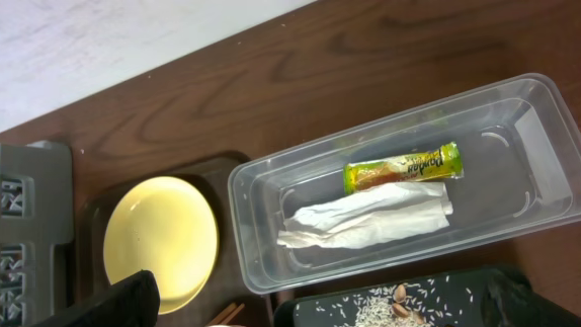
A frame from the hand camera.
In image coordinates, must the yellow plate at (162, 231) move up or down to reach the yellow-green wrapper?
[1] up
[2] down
1
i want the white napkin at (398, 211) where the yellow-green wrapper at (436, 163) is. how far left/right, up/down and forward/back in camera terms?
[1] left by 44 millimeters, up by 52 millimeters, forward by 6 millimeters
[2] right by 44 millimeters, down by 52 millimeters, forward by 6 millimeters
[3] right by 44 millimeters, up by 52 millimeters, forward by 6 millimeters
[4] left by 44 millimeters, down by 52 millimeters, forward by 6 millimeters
3
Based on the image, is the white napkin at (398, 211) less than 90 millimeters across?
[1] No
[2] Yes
2
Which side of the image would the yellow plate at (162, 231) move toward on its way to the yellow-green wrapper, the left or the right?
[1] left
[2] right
2
